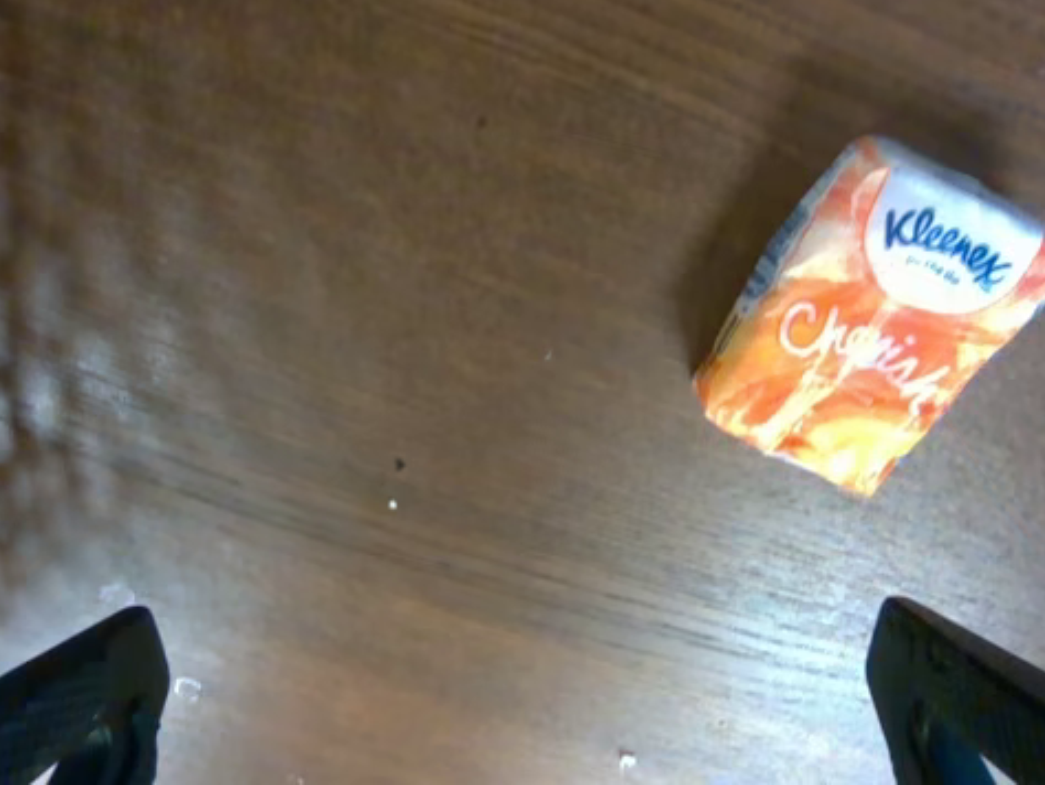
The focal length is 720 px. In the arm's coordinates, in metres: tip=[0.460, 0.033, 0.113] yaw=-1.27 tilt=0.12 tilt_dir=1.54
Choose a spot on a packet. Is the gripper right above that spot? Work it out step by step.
Packet: at (909, 267)
Going straight down, the gripper lands at: (566, 339)
Error right in the picture ≈ 0.077 m
Error up in the picture ≈ 0.031 m
Picture right, in the arm's axes = (cos(yaw), sin(yaw)) = (cos(-1.27), sin(-1.27)) = (0.296, -0.955)
Picture up, in the arm's axes = (-sin(yaw), cos(yaw)) = (0.955, 0.296)
Move = error right * picture right + error up * picture up = 0.077 * (0.296, -0.955) + 0.031 * (0.955, 0.296) = (0.052, -0.064) m
Target = tip + move = (0.460, 0.033) + (0.052, -0.064) = (0.512, -0.031) m
Length of the move = sqrt(0.052^2 + (-0.064)^2) = 0.082 m
Lined up (within 0.02 m)? 0.082 >= 0.02, so no
